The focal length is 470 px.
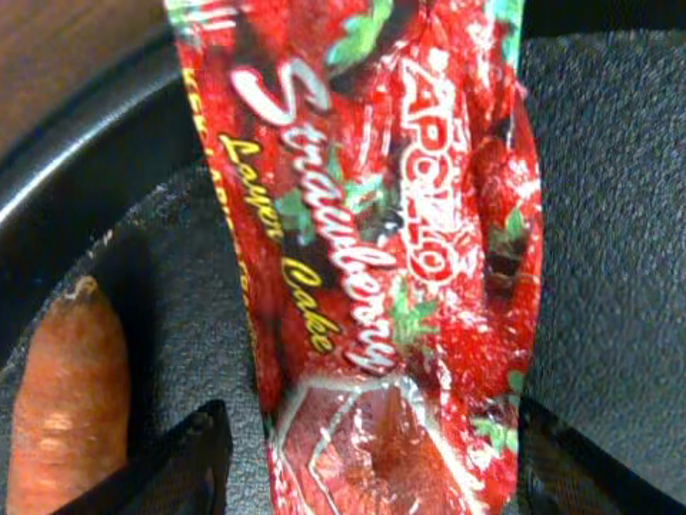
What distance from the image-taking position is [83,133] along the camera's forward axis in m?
0.090

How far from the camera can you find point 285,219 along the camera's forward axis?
7.4cm

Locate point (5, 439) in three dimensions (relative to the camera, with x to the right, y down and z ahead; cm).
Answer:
(-8.5, 4.6, 12.2)

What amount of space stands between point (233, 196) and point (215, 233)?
0.092ft

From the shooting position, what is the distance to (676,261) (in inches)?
3.35

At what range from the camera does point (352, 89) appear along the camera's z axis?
0.067 m

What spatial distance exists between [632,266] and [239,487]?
10.1 cm

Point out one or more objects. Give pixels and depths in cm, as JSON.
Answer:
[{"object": "red strawberry-cake snack wrapper", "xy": [388, 258], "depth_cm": 7.3}]

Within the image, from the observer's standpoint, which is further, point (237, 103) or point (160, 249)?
point (160, 249)

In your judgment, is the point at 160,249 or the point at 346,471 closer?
the point at 346,471

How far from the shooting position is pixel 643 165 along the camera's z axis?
0.273 feet

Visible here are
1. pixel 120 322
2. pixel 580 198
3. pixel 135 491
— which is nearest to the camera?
pixel 135 491

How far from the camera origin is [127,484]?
6.4cm

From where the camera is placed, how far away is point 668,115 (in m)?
0.081

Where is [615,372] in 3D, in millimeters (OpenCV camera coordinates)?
(56, 24, 91)

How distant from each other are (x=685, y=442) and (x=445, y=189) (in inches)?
3.03

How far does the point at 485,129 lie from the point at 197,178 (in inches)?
2.36

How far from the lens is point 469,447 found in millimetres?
79
